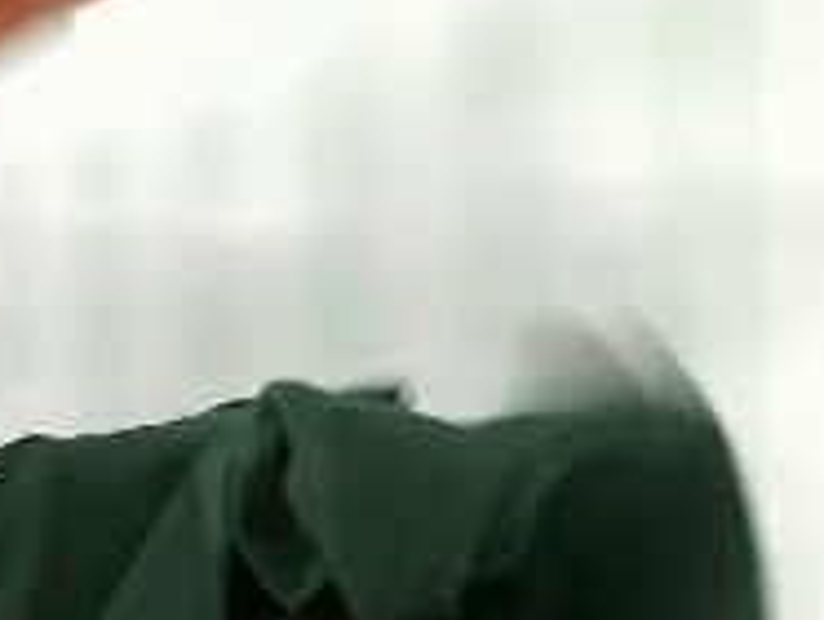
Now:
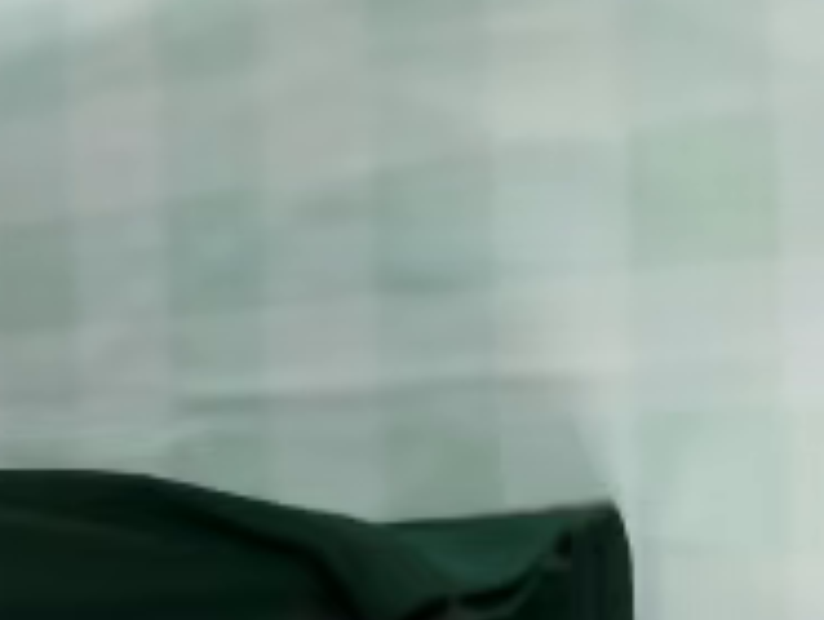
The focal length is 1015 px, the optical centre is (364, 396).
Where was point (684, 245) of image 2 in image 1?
out of view
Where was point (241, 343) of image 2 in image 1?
[514, 329]
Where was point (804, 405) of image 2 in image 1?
out of view
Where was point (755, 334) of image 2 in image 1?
out of view
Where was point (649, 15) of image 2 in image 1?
out of view
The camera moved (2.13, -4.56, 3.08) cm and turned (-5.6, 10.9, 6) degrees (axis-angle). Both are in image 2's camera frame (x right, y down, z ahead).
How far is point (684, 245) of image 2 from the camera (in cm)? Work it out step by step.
Match in image 1: out of view, so can't triangulate
Estimated depth ≈ 29.1 cm
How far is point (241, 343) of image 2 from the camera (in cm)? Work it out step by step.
Match in image 1: (514, 329)
Lens distortion: small
With the camera's turn undone = (514, 329) rotated by (5.6, -10.9, -6) degrees = (308, 224)
Disparity in y = 224 − 343 = -119 px
Pixels from centre = 224 − 396 = -172 px
Depth = (focal length × move down − pixels from centre × move ahead) / disparity = (1015 × (-4.56) − (-172) × 3.08) / (-119) = (-4628.4 − (-529.76)) / (-119) = -4098.64 / (-119) = 34.4 cm
